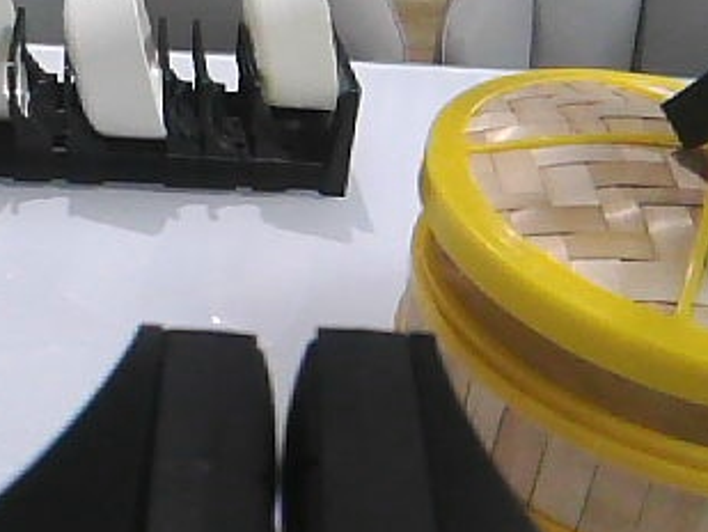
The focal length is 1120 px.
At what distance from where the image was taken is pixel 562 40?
3.645 feet

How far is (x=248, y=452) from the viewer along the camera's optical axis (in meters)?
0.092

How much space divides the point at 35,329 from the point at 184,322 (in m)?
0.079

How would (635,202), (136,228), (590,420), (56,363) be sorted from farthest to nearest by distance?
(136,228), (56,363), (635,202), (590,420)

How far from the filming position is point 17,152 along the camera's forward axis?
691 mm

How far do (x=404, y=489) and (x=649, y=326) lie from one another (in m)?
0.282

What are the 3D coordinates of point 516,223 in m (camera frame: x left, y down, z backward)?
(-0.057, -0.015, -0.402)

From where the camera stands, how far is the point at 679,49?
1.145 meters

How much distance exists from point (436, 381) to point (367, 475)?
0.017 metres

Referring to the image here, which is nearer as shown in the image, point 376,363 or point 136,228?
point 376,363

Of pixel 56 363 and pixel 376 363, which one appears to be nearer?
pixel 376 363

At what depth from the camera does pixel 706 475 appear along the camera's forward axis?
374mm

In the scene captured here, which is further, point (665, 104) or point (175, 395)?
point (665, 104)

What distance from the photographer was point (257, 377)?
103 millimetres

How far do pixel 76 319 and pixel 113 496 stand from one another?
1.734 feet

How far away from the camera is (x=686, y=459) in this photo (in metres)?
0.375

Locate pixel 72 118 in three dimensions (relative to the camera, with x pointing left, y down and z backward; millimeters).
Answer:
(184, -96, -717)

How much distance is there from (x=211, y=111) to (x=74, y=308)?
217 mm

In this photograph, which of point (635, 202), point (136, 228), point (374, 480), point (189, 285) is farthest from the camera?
point (136, 228)

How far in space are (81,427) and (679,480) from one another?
1.040ft

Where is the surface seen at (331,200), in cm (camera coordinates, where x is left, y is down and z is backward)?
(1.5, -4.3, -74.1)

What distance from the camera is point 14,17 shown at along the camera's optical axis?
0.754 m

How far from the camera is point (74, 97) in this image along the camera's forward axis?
0.732 m
